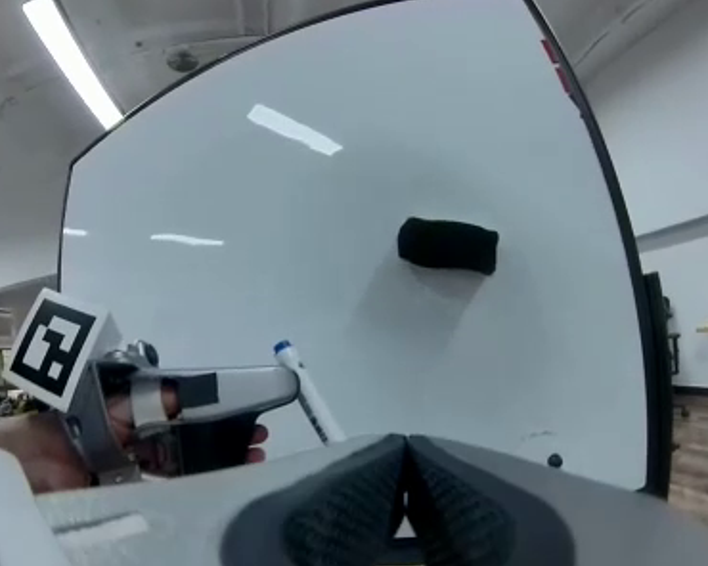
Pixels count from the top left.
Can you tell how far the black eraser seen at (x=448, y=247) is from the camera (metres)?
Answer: 0.314
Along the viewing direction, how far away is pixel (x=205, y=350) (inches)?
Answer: 17.2
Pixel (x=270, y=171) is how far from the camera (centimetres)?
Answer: 43.5
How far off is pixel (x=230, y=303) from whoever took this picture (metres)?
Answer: 0.430
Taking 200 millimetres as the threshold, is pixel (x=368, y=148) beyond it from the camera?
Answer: Yes.
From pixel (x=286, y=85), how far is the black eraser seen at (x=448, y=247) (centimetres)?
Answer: 40.4
